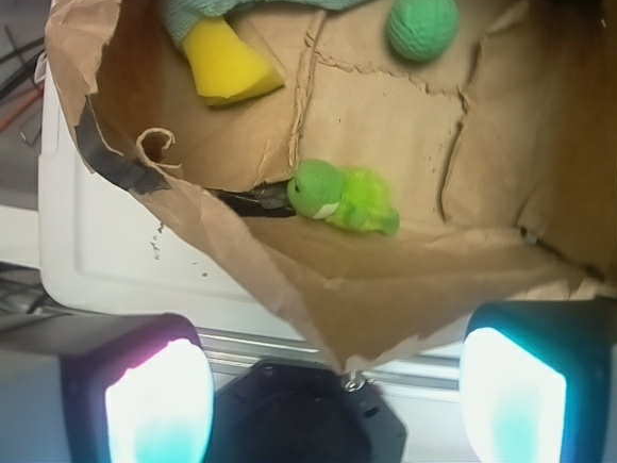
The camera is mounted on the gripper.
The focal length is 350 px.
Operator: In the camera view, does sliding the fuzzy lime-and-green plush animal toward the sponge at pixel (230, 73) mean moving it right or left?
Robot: left
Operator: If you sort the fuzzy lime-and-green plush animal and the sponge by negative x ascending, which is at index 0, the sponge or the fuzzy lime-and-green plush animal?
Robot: the fuzzy lime-and-green plush animal
